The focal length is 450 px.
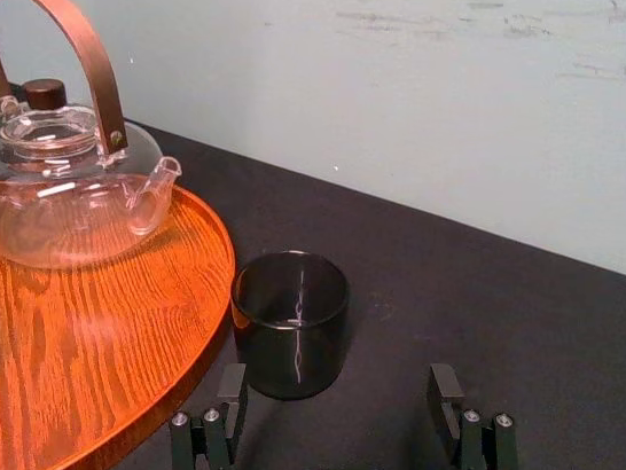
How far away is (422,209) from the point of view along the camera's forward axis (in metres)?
0.442

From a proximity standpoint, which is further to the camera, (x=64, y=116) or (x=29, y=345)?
(x=64, y=116)

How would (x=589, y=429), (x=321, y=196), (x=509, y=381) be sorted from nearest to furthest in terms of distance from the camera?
(x=589, y=429) → (x=509, y=381) → (x=321, y=196)

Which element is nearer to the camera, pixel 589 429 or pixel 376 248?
pixel 589 429

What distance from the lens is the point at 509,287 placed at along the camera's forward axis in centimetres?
34.3

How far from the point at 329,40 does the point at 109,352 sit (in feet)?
1.038

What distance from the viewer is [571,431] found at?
0.791ft

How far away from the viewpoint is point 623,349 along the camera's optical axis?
0.959 feet

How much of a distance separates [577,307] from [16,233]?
401 mm

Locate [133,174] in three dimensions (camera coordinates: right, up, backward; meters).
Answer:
(-0.129, 0.043, -0.326)

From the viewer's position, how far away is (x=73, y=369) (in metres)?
0.263

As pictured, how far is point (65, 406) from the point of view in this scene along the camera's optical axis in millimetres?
243

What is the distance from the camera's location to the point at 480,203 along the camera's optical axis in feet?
1.339

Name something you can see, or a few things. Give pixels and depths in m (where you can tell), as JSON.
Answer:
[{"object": "dark smoky glass", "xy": [291, 322]}, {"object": "clear glass teapot", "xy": [62, 179]}, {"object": "round wooden tray", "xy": [80, 339], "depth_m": 0.283}]

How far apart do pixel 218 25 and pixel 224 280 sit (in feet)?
0.940

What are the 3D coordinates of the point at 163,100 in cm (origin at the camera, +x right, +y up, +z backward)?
(-18.5, 16.7, -56.3)

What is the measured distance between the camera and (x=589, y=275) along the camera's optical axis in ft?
1.173

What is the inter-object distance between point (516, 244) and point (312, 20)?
0.892ft
